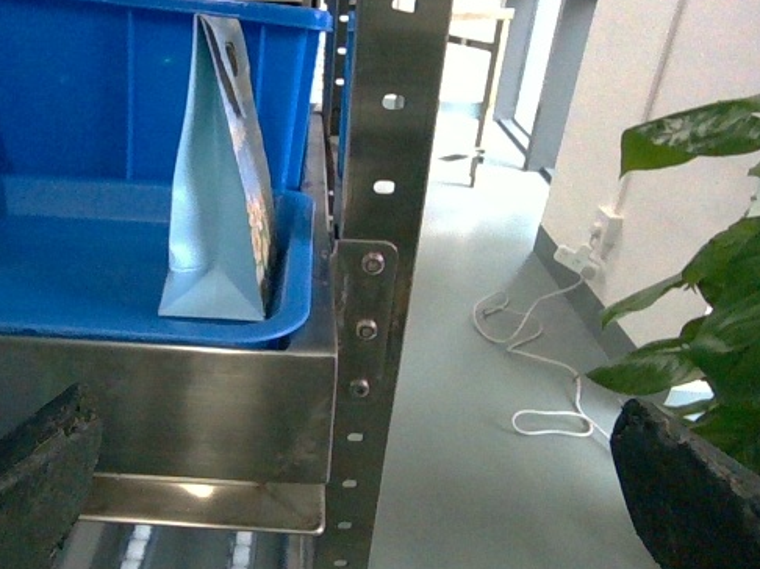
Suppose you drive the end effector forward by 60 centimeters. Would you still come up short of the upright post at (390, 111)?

No.

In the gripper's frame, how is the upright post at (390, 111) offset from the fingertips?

Right 3.5 centimeters, down 2.9 centimeters and forward 26.7 centimeters.

